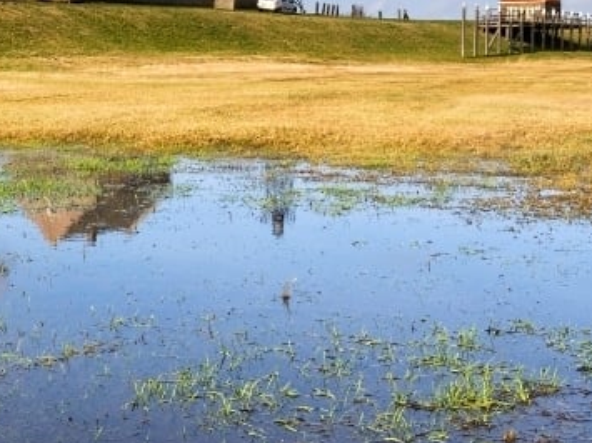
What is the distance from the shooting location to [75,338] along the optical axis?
8.77 metres

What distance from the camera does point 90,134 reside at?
79.9 feet

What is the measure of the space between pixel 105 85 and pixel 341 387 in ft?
107

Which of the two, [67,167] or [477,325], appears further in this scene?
[67,167]

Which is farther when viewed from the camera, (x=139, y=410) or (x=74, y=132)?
(x=74, y=132)

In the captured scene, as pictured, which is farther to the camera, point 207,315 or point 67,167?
point 67,167

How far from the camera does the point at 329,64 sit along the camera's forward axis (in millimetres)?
64091

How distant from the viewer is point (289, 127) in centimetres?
2558

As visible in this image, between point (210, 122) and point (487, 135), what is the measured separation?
6.50m

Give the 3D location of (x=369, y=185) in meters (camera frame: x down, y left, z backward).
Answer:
(-0.56, -1.13, -17.58)

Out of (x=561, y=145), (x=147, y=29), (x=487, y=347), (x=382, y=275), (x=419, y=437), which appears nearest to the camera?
(x=419, y=437)

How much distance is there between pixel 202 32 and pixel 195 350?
69.5 m

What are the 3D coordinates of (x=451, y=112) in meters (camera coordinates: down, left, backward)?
(-2.90, -4.08, -29.98)

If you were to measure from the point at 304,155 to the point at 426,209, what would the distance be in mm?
6535

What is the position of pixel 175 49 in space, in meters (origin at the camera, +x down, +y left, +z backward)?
(-10.89, 7.56, -69.80)

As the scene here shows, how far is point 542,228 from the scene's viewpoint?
45.6 feet

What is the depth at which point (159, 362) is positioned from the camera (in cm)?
823

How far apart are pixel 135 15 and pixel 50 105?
46614 millimetres

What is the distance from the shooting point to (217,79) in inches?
1745

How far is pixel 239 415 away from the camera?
23.5ft

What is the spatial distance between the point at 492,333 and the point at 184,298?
2.77 meters

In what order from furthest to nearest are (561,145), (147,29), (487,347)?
(147,29) → (561,145) → (487,347)

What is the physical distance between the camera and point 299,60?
65413 millimetres
